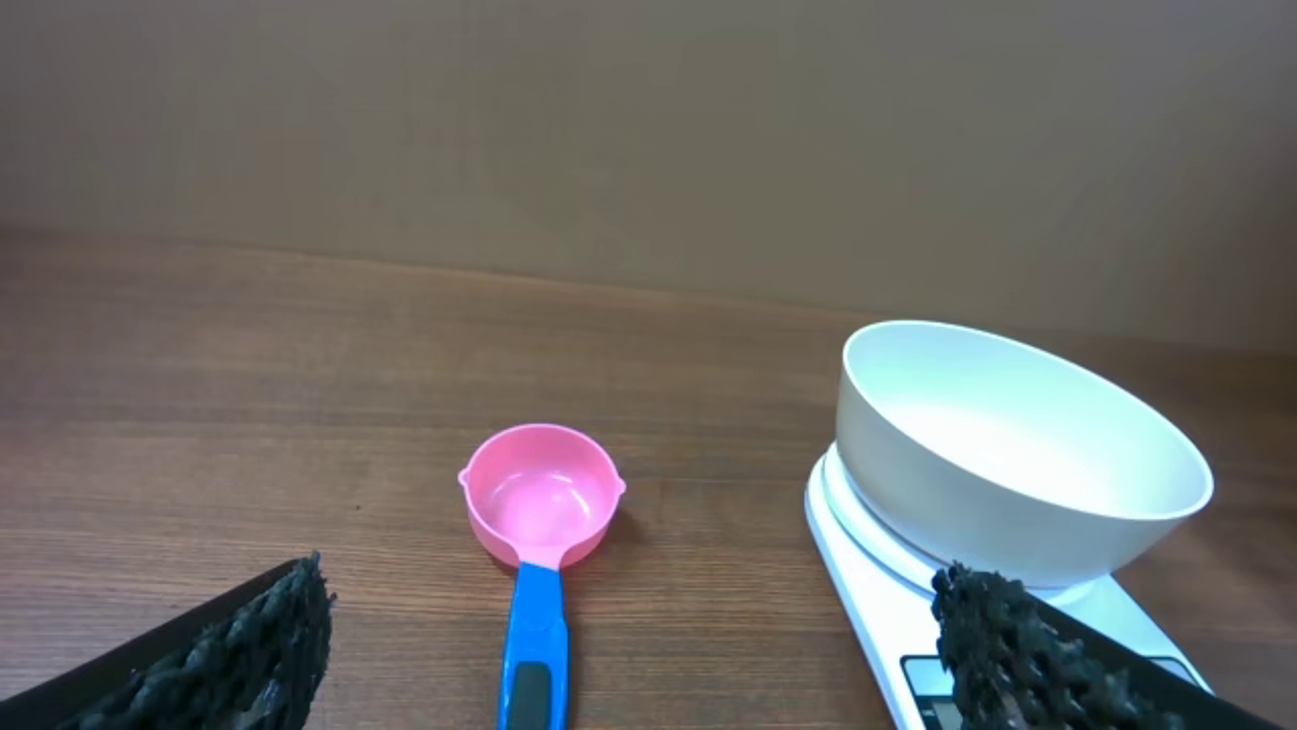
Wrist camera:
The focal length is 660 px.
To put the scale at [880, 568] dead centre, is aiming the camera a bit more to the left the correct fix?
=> no
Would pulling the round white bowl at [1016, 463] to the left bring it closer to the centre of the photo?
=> yes
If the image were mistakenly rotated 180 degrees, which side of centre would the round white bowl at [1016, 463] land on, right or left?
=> left
